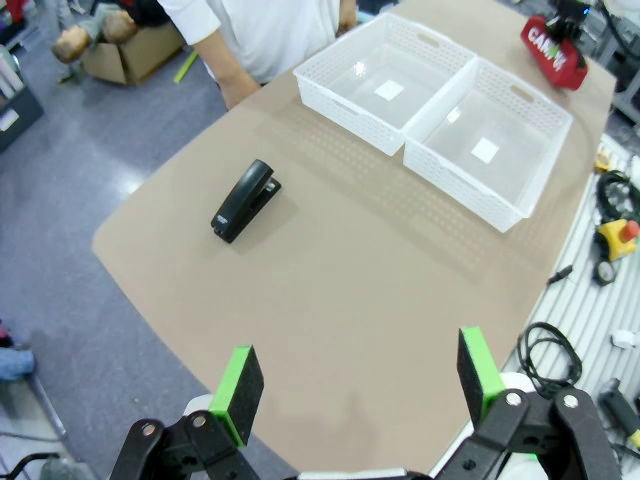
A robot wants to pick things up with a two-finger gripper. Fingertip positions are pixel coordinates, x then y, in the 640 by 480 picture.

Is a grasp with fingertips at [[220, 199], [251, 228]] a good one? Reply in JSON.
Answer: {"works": true}

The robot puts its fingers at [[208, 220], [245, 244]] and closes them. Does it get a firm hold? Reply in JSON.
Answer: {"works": false, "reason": "off_balance"}

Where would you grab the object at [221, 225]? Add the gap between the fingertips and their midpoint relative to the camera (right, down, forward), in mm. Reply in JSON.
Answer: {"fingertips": [[231, 182], [259, 218]], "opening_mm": 76, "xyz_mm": [-107, -65, 503]}

